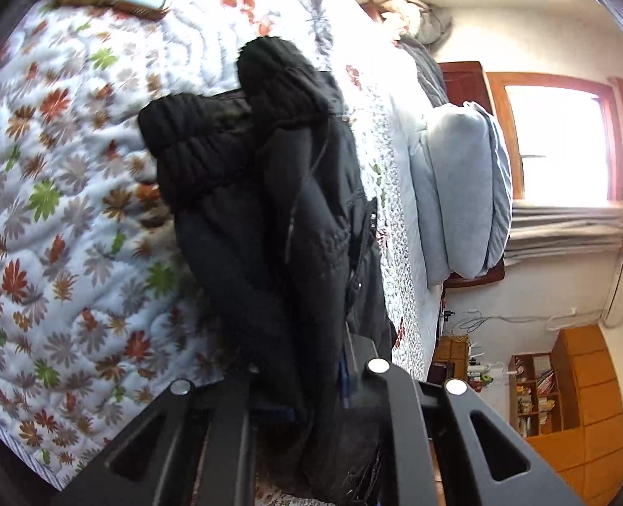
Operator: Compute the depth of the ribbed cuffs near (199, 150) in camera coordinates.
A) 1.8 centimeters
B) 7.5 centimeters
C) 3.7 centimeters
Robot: B) 7.5 centimeters
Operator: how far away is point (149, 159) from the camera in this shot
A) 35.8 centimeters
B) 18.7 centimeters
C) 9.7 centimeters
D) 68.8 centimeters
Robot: C) 9.7 centimeters
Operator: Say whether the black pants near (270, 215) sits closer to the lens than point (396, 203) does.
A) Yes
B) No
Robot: A) Yes
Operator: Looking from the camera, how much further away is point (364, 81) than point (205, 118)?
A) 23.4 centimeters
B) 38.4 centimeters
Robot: B) 38.4 centimeters
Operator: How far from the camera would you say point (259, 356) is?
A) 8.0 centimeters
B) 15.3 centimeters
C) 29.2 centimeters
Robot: A) 8.0 centimeters
